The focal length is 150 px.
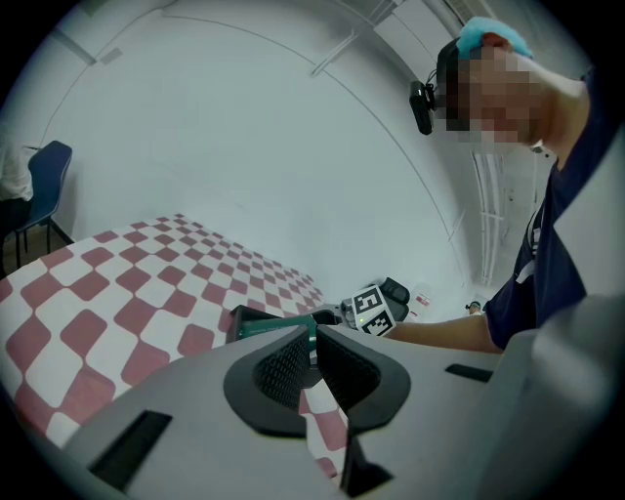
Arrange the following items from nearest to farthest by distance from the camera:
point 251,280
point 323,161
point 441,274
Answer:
point 251,280, point 323,161, point 441,274

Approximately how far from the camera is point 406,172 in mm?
1125

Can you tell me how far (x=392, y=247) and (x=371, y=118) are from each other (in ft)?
3.754

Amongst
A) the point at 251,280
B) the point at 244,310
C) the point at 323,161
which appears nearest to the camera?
the point at 244,310

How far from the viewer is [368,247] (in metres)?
1.232

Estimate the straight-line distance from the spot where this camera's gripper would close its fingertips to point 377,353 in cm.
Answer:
5.7

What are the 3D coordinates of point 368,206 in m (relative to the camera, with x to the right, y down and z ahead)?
(0.447, -0.347, 1.105)

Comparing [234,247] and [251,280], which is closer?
[251,280]

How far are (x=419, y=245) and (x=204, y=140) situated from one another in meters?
2.129

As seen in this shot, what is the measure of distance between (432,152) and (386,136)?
0.724m

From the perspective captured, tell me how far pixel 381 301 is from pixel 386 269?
131.7 cm

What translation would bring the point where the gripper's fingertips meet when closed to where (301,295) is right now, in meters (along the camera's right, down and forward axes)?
(-0.065, 0.179, 0.620)

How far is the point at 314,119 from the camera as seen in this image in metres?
0.777

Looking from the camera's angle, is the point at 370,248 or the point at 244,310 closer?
the point at 244,310

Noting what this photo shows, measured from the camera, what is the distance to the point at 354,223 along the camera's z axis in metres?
1.109

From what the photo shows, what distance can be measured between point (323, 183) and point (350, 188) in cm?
21.1

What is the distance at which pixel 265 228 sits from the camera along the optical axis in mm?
910

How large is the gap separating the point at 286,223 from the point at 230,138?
626 millimetres

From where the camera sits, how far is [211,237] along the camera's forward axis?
71.4cm

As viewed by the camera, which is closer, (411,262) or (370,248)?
(370,248)

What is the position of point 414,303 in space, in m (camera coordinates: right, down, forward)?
(1.296, 0.678, 1.595)

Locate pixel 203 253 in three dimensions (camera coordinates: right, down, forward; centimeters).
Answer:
(-45.1, 1.4, 53.1)

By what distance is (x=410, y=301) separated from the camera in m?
1.618

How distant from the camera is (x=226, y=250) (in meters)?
0.691

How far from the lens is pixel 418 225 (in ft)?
4.520

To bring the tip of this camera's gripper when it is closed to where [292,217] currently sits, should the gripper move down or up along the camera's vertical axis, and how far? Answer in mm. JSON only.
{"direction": "up", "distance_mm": 269}

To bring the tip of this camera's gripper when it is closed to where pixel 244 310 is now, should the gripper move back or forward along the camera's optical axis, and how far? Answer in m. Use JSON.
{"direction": "forward", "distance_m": 0.172}
